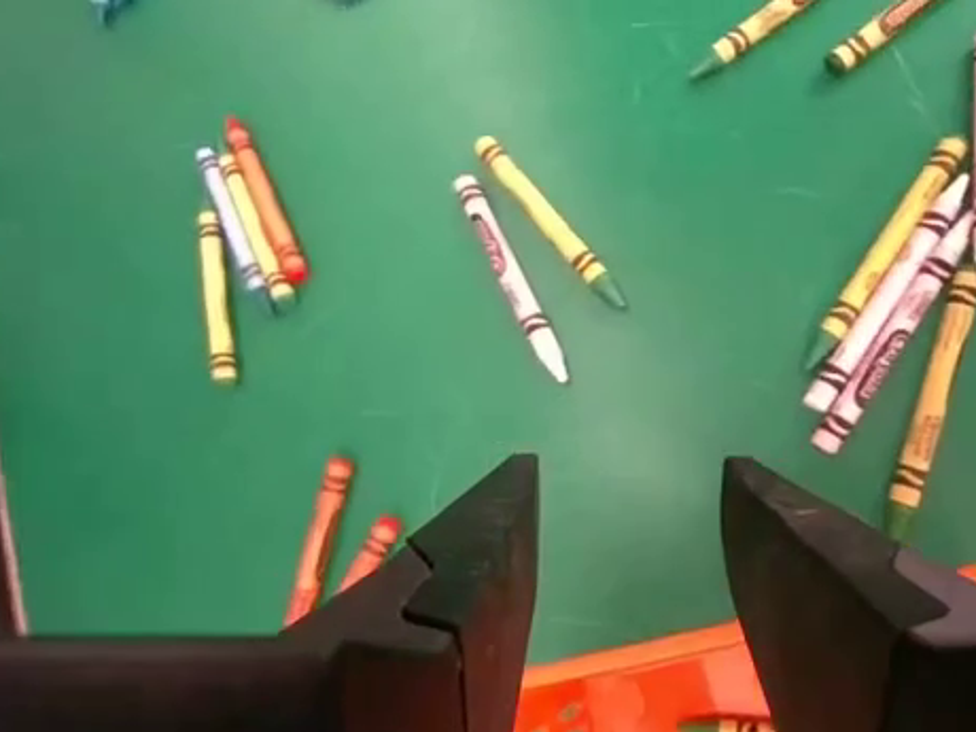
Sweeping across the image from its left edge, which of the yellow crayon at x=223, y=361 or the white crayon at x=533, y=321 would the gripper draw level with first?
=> The yellow crayon
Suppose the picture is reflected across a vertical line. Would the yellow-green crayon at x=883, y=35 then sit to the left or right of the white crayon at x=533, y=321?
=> Left
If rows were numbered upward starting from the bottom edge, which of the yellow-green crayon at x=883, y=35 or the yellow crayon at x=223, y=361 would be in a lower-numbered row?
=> The yellow crayon
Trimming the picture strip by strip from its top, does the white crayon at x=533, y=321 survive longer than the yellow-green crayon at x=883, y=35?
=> Yes
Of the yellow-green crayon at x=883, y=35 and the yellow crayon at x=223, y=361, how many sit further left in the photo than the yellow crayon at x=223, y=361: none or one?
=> None
